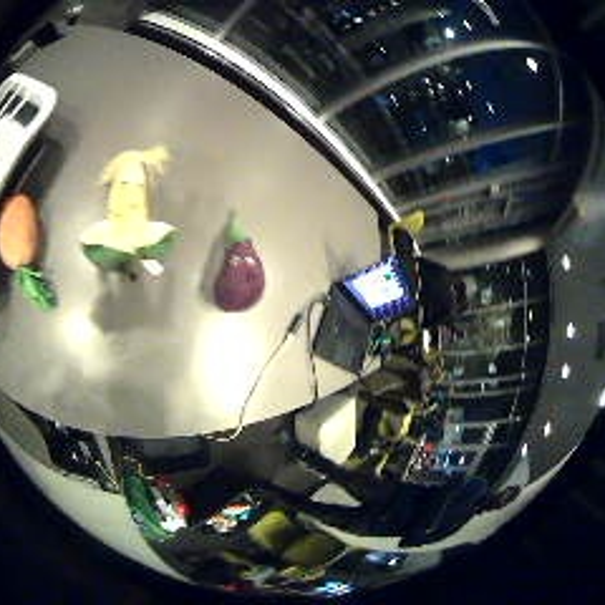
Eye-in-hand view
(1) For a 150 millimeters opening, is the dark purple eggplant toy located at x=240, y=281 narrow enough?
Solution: Yes
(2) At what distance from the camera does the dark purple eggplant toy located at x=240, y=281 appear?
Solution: 32.6 centimeters
